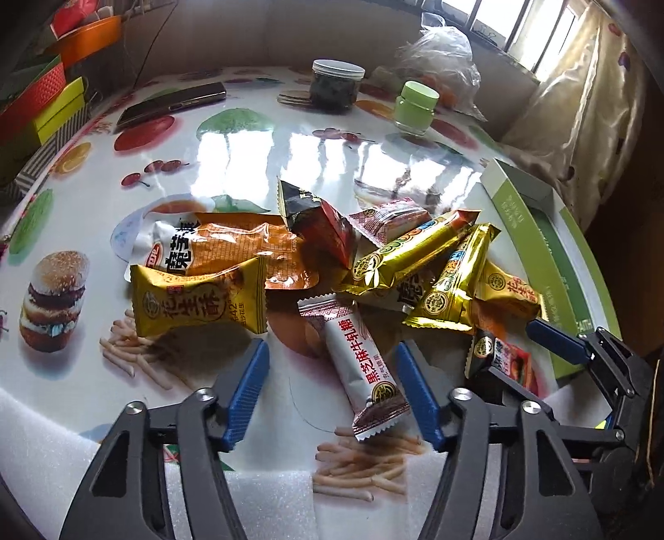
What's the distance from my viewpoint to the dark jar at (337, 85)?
About 0.262 m.
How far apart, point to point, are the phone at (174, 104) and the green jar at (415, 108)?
About 0.317 m.
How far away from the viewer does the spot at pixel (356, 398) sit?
About 0.108 m.
